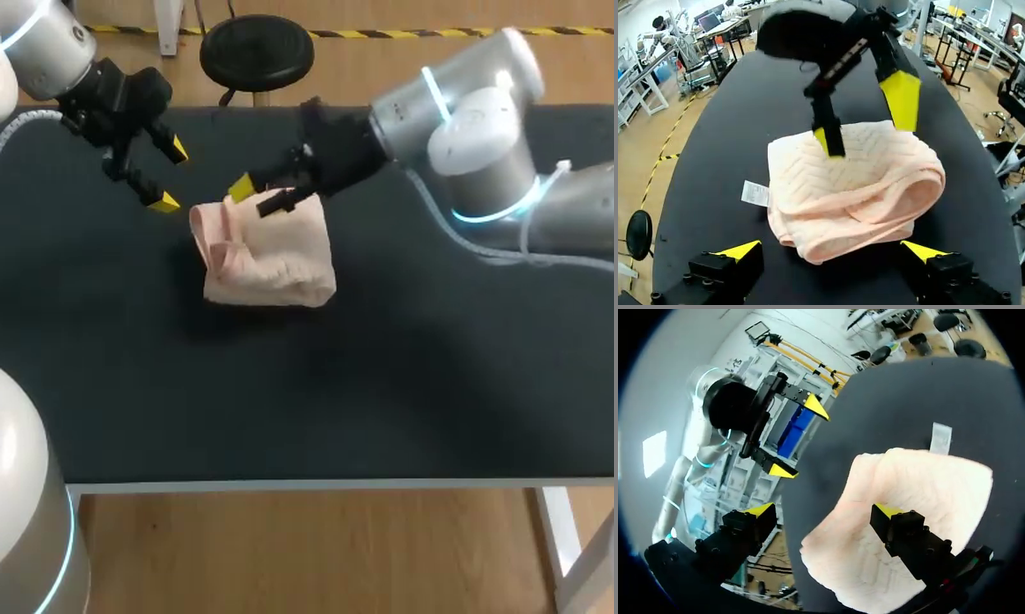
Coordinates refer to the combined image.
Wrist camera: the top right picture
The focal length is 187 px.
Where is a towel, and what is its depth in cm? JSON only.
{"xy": [847, 190], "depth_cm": 19.4}
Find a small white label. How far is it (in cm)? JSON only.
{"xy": [754, 194], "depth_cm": 24.0}
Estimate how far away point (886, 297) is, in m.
0.19
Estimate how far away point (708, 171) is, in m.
0.29
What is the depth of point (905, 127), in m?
0.11
